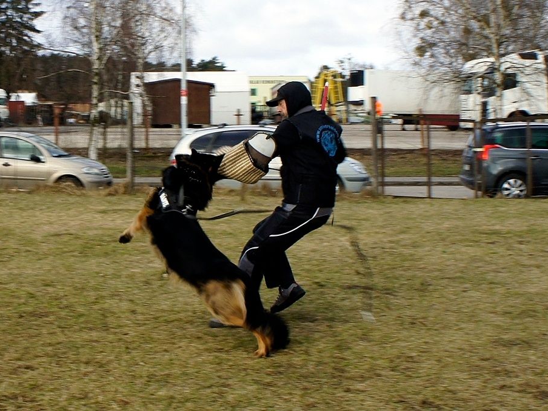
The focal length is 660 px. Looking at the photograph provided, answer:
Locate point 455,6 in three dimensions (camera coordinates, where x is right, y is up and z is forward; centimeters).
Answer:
(577, 633, 2107)

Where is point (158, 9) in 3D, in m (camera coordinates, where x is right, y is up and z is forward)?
(-3.52, 5.98, 20.33)

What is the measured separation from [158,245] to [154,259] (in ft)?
8.13

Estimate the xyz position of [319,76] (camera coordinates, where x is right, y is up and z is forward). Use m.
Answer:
(2.92, 8.24, 42.31)

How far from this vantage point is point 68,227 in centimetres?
814

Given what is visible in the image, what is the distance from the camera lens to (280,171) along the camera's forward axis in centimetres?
444

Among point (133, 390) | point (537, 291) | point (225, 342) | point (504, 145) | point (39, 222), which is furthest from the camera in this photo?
point (504, 145)

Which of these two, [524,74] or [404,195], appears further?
[524,74]

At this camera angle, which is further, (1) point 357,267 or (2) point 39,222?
(2) point 39,222

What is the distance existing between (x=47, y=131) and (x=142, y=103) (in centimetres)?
299

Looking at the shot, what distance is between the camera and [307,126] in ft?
13.8

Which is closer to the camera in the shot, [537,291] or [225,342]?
[225,342]

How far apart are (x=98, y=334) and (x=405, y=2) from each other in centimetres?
1910

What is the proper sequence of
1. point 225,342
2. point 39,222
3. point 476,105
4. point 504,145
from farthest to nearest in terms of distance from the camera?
1. point 476,105
2. point 504,145
3. point 39,222
4. point 225,342

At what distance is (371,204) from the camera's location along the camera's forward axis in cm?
1090

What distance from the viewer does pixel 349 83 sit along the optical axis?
4257cm

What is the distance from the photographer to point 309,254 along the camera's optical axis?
703 cm

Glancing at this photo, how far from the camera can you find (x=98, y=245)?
23.6ft

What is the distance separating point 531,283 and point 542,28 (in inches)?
691

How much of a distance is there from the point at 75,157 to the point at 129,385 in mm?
10436

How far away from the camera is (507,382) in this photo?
148 inches

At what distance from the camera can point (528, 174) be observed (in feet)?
41.4

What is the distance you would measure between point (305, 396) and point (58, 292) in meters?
2.66
